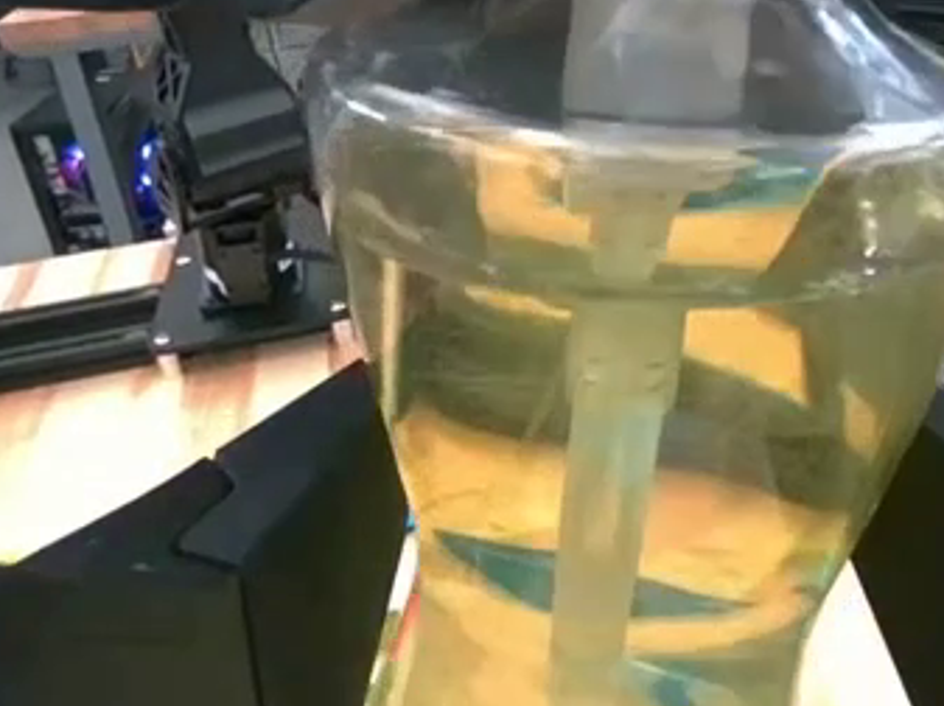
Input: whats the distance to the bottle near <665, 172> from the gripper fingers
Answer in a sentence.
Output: Measured from the fingertips, the bottle near <665, 172> is 5.2 centimeters away.
